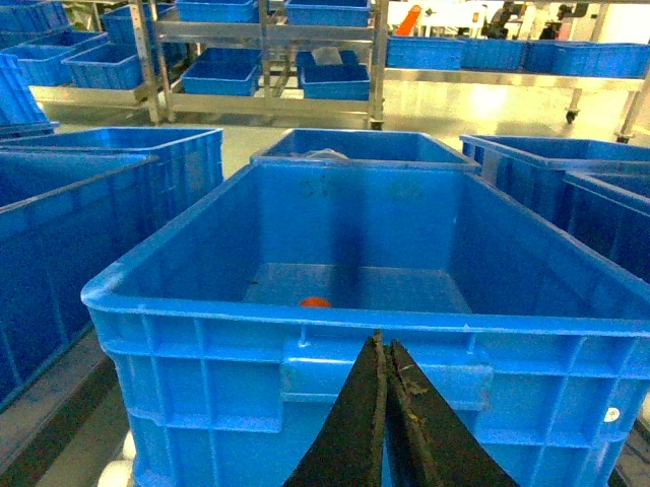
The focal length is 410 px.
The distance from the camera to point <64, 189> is 16.5 in.
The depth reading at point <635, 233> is 18.1 in.
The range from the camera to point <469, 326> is 7.6 in.
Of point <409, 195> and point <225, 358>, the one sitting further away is point <409, 195>.
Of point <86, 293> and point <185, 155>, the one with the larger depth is point <185, 155>.
